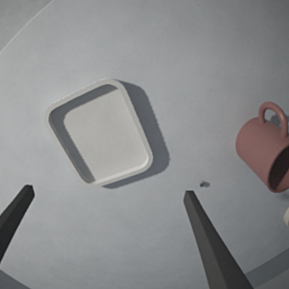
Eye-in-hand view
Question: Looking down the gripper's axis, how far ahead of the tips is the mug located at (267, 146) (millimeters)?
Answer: 79 millimeters

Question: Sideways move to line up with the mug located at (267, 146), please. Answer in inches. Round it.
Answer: Right 7 inches

